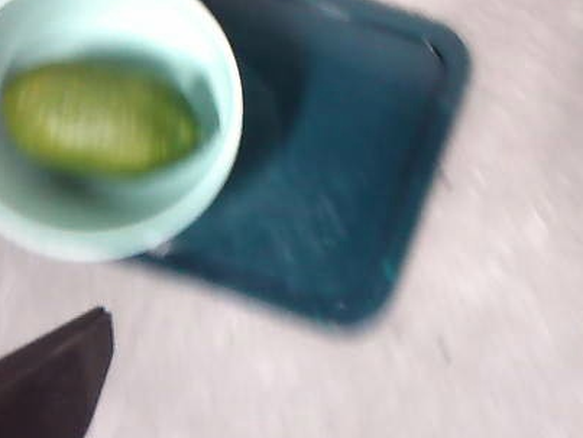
Q1. Give me the depth of the tray at pixel (x=356, y=172).
A1. 12.3 inches

Q2. Could you tell me how far apart pixel (x=505, y=219) and the tray at pixel (x=356, y=172) really are?
A2. 3.0 inches

Q3. What's the spatial distance between pixel (x=366, y=328) and pixel (x=193, y=281)?
A3. 3.4 inches

Q4. Please give distance of pixel (x=514, y=396) from pixel (x=204, y=201).
A4. 6.8 inches

Q5. What depth does the camera see pixel (x=342, y=125) at?
A5. 12.3 inches

Q6. For this image, determine the depth of pixel (x=366, y=328).
A6. 12.4 inches

Q7. Depth to pixel (x=505, y=219), please.
A7. 12.2 inches

Q8. Not the pixel distance, the real one: how far is pixel (x=342, y=125) from pixel (x=547, y=260)?
A8. 4.7 inches

